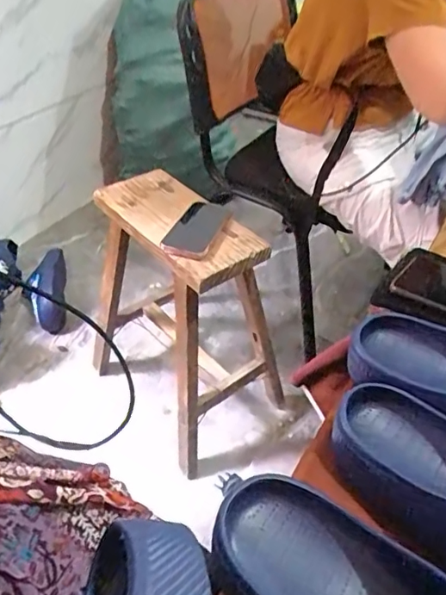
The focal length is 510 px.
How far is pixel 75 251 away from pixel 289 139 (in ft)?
3.004

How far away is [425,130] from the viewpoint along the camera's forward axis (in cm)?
109.6

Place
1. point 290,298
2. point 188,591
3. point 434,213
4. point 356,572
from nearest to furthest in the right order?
point 188,591 → point 356,572 → point 434,213 → point 290,298

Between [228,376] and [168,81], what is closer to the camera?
[228,376]

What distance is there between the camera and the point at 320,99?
1155 mm

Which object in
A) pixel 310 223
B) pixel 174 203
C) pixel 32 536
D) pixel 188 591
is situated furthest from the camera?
pixel 310 223

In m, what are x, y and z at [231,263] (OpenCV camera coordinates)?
(0.014, -0.060, 0.882)

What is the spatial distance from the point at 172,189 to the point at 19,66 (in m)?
0.875

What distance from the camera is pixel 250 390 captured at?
131.0cm

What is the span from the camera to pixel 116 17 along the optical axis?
1.836 m

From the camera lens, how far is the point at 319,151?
112.9 centimetres

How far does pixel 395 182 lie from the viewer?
1.037 metres

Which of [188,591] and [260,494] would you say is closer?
[188,591]

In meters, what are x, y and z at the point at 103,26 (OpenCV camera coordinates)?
(-0.432, -0.981, 1.829)

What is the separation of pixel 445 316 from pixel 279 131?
0.851 metres

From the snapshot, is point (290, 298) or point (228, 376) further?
point (290, 298)

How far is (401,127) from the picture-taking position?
1103 millimetres

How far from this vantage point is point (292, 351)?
1.391 m

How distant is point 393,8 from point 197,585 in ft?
3.251

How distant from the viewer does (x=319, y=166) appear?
1130mm

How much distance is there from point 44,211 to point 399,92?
1.333m

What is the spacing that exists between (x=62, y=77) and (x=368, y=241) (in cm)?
122.7

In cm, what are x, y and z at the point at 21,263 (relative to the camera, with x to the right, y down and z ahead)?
(-72.0, -12.3, 181.9)
